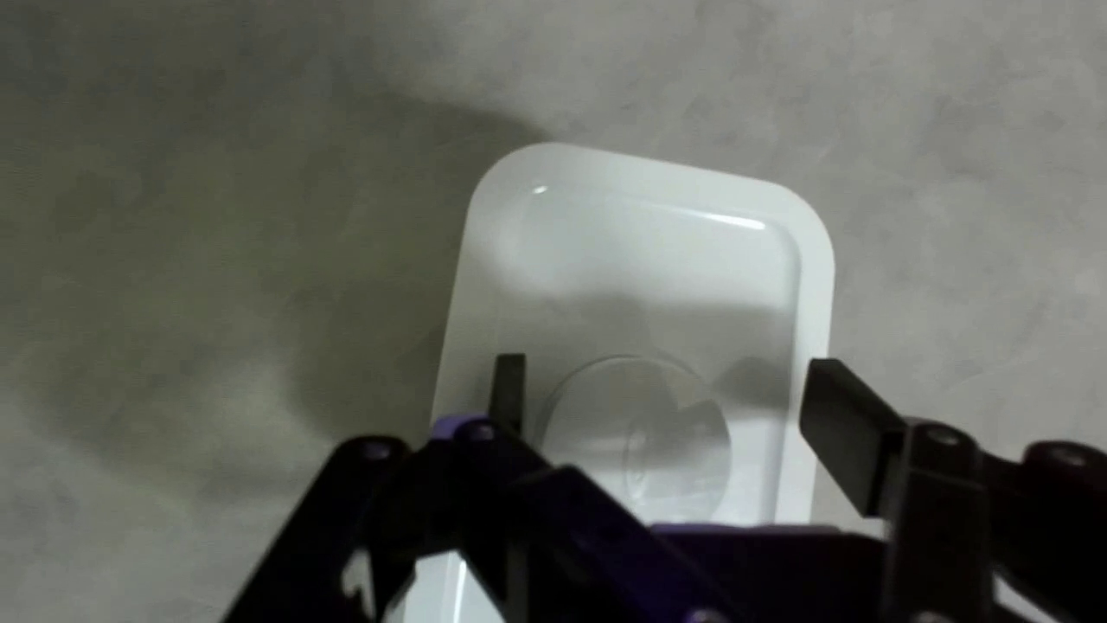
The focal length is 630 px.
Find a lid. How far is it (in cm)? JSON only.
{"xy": [640, 242], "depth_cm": 17.3}
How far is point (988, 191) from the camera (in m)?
0.37
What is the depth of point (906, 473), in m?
0.10
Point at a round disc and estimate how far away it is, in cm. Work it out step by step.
Position in the image: (640, 432)
Edges: (566, 380), (726, 485)
Apparent size = √((726 − 566)² + (485 − 380)²) = 191 px
True size ≈ 5.3 cm
Depth = focal length × true size ÷ apparent size = 630 × 5.3 ÷ 191 = 17.5 cm
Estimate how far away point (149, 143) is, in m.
0.31
